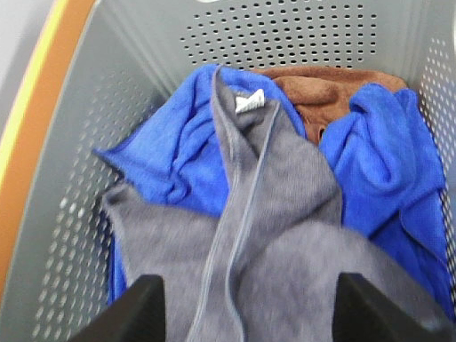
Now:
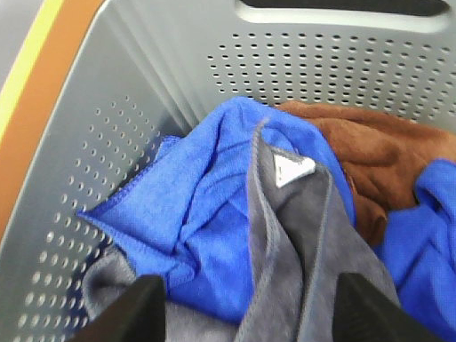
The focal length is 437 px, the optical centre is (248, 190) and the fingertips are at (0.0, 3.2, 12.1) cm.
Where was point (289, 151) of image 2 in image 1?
[247, 94]
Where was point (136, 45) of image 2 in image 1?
[125, 32]
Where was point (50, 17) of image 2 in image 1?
[59, 11]
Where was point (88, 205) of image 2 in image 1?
[101, 148]
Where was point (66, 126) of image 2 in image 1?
[78, 85]
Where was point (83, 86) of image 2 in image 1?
[88, 57]
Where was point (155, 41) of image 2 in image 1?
[138, 28]
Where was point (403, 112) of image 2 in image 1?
[339, 62]
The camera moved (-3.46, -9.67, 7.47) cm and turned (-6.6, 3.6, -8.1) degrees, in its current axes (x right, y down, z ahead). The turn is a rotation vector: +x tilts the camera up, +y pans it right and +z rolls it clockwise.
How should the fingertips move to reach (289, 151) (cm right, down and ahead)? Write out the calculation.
In image 1: (247, 94)
Lens distortion: small
With the camera's turn undone = (247, 94) rotated by (6.6, -3.6, 8.1) degrees = (237, 39)
Disparity in y = 39 - 151 = -112 px
Pixels from centre = 39 - 190 = -151 px
Depth = (focal length × move down - pixels from centre × move ahead) / disparity = (437 × (-9.67) - (-151) × 7.47) / (-112) = (-4225.79 - (-1127.97)) / (-112) = -3097.82 / (-112) = 27.7 cm
Right of the camera = (x - centre x) × depth / focal length = (289 - 248) × 27.7 / 437 = 2.6 cm
Down from the camera = (y - centre y) × depth / focal length = (151 - 190) × 27.7 / 437 = -2.5 cm
Offset = (right, down, depth) - fingertips = (2.6, -2.5, 27.7) - (0.0, 3.2, 12.1) = (2.6, -5.7, 15.6) cm
Between the fingers? no
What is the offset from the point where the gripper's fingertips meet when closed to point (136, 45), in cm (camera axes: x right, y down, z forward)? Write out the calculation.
In image 1: (125, 32)
Lens distortion: small
With the camera's turn undone = (125, 32) rotated by (6.6, -3.6, 8.1) degrees = (117, -51)
Disparity in y = -51 - 45 = -96 px
Pixels from centre = -51 - 190 = -241 px
Depth = (focal length × move down - pixels from centre × move ahead) / disparity = (437 × (-9.67) - (-241) × 7.47) / (-96) = (-4225.79 - (-1800.27)) / (-96) = -2425.52 / (-96) = 25.3 cm
Right of the camera = (x - centre x) × depth / focal length = (136 - 248) × 25.3 / 437 = -6.5 cm
Down from the camera = (y - centre y) × depth / focal length = (45 - 190) × 25.3 / 437 = -8.4 cm
Offset = (right, down, depth) - fingertips = (-6.5, -8.4, 25.3) - (0.0, 3.2, 12.1) = (-6.5, -11.6, 13.2) cm
Between the fingers? no
